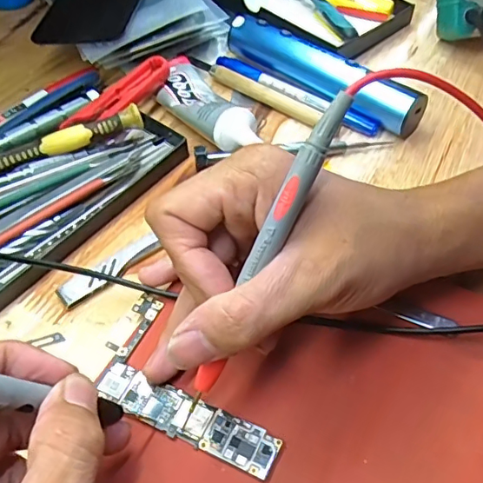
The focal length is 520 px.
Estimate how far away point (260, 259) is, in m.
0.197
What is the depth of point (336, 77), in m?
0.349
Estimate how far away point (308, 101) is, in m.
0.358
